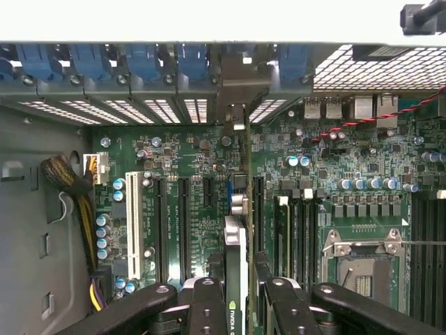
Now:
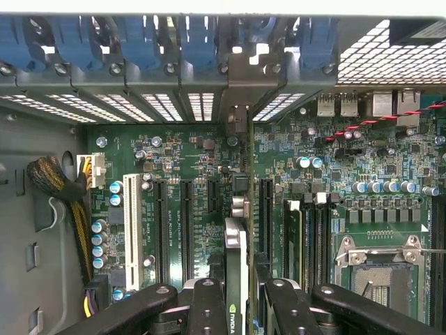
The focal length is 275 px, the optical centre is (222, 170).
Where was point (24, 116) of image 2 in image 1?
[38, 119]
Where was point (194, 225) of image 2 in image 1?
[191, 219]
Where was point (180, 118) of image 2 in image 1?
[178, 121]
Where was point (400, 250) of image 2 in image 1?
[382, 243]
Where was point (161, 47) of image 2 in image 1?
[161, 61]
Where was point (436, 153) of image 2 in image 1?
[416, 153]
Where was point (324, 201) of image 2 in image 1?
[311, 196]
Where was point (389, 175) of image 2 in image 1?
[372, 173]
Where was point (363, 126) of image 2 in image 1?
[347, 128]
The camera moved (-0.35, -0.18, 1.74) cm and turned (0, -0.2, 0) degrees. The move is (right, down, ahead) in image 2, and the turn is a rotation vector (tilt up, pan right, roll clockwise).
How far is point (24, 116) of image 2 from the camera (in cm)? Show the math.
Match in image 1: (38, 119)
Lens distortion: small
Without the rotation = (38, 119) rotated by (0, 0.2, 0) degrees = (39, 119)
Disparity in x = 39 - 24 = 15 px
Pixels from centre = 39 - 222 = -183 px
Depth = (focal length · move right - pixels from centre · move ahead) / disparity = (275 · (-0.35) - (-183) · 1.74) / 15 = (-96.25 - (-318.42)) / 15 = 222.17 / 15 = 14.8 cm
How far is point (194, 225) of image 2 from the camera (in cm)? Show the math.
Match in image 1: (191, 219)
Lens distortion: small
Without the rotation = (191, 219) rotated by (0, 0.2, 0) degrees = (192, 219)
Disparity in y = 219 - 225 = -6 px, too small to triangulate
Estimated depth ≈ 21.5 cm
